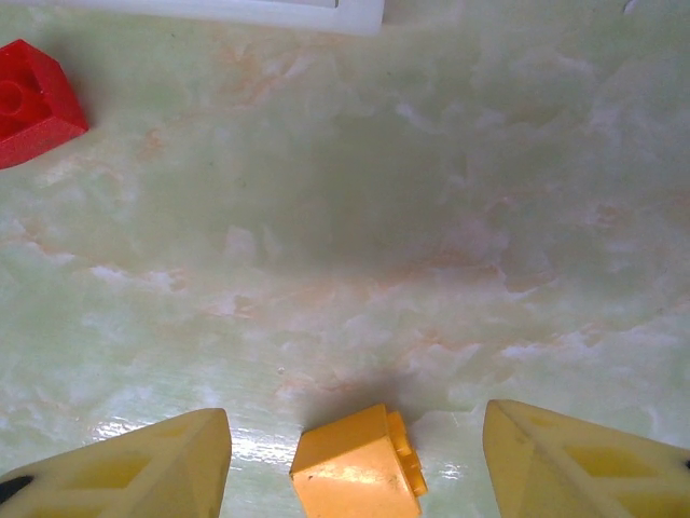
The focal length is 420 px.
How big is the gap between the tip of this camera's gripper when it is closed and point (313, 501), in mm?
75

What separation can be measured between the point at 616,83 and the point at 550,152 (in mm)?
39

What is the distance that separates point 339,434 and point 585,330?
110mm

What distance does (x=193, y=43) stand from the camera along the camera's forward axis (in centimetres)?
17.4

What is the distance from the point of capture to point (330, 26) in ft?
0.473

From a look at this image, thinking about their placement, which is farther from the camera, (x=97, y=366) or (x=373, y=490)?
(x=97, y=366)

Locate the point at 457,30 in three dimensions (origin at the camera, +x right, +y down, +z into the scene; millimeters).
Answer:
(45, -94, 171)

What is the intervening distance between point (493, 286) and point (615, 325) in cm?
5.4

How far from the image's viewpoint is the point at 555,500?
6.3 centimetres

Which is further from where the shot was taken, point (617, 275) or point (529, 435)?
point (617, 275)

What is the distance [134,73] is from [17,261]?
95 millimetres

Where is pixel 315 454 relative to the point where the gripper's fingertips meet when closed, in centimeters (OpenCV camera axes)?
(-1.4, 3.6, 6.2)

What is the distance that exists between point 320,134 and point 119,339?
0.123 meters

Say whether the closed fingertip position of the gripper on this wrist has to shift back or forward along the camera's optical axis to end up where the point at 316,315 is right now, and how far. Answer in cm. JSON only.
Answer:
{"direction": "forward", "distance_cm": 8.4}

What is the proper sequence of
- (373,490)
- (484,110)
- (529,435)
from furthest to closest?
1. (484,110)
2. (373,490)
3. (529,435)

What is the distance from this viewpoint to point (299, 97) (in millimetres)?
174

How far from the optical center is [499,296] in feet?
0.572

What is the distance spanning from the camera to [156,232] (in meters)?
0.177

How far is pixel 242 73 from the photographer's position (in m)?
0.174

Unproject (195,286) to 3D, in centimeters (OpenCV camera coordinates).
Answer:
(-6.5, 1.1, 17.8)

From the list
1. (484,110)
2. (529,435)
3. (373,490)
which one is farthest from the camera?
(484,110)

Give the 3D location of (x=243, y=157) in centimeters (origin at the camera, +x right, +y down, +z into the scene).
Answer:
(-4.4, -4.3, 17.5)

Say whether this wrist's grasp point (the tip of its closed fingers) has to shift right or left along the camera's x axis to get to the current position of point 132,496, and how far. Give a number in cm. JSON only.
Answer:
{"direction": "left", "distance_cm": 3.2}

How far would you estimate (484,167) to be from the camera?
0.173m

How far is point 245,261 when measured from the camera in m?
0.177

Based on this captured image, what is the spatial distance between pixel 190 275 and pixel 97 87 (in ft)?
0.291
